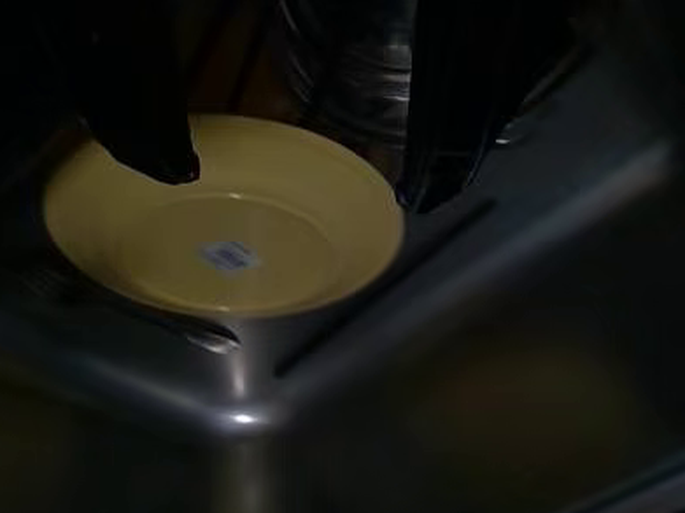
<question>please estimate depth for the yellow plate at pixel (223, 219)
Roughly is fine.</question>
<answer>The yellow plate at pixel (223, 219) sits about 401 millimeters away.</answer>
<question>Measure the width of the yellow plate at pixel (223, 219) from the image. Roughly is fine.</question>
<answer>It measures about 202 millimeters.</answer>
